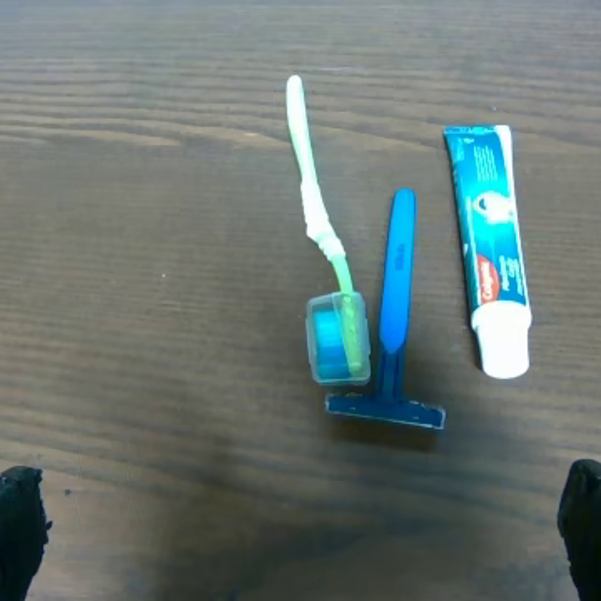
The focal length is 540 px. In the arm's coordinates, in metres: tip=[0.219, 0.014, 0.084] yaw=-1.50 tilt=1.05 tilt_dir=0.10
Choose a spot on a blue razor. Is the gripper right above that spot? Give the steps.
Blue razor: pixel (381, 406)
Where the gripper would land: (297, 573)
Error right in the image ~ 0.031 m
Error up in the image ~ 0.053 m
Image right, in the arm's axes = (cos(yaw), sin(yaw)) = (cos(-1.50), sin(-1.50)) = (0.071, -0.997)
Image up, in the arm's axes = (-sin(yaw), cos(yaw)) = (0.997, 0.071)
Move = error right * image right + error up * image up = 0.031 * (0.071, -0.997) + 0.053 * (0.997, 0.071) = (0.055, -0.027) m
Goal = tip + move = (0.219, 0.014) + (0.055, -0.027) = (0.274, -0.013) m
Length of the move = sqrt(0.055**2 + (-0.027)**2) = 0.061 m
Lined up (within 0.02 m)? 0.061 >= 0.02, so no
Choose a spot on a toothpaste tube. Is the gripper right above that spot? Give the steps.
Toothpaste tube: pixel (478, 142)
Where the gripper would land: (297, 573)
Error right in the image ~ 0.086 m
Error up in the image ~ 0.181 m
Image right, in the arm's axes = (cos(yaw), sin(yaw)) = (cos(-1.50), sin(-1.50)) = (0.071, -0.997)
Image up, in the arm's axes = (-sin(yaw), cos(yaw)) = (0.997, 0.071)
Move = error right * image right + error up * image up = 0.086 * (0.071, -0.997) + 0.181 * (0.997, 0.071) = (0.187, -0.073) m
Goal = tip + move = (0.219, 0.014) + (0.187, -0.073) = (0.406, -0.059) m
Length of the move = sqrt(0.187**2 + (-0.073)**2) = 0.201 m
Lined up (within 0.02 m)? 0.201 >= 0.02, so no
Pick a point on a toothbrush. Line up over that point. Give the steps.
Toothbrush: pixel (318, 226)
Where the gripper would land: (297, 573)
Error right in the image ~ 0.009 m
Error up in the image ~ 0.145 m
Image right, in the arm's axes = (cos(yaw), sin(yaw)) = (cos(-1.50), sin(-1.50)) = (0.071, -0.997)
Image up, in the arm's axes = (-sin(yaw), cos(yaw)) = (0.997, 0.071)
Move = error right * image right + error up * image up = 0.009 * (0.071, -0.997) + 0.145 * (0.997, 0.071) = (0.145, 0.001) m
Goal = tip + move = (0.219, 0.014) + (0.145, 0.001) = (0.364, 0.015) m
Length of the move = sqrt(0.145**2 + 0.001**2) = 0.145 m
Lined up before moving (within 0.02 m)? 0.145 >= 0.02, so no
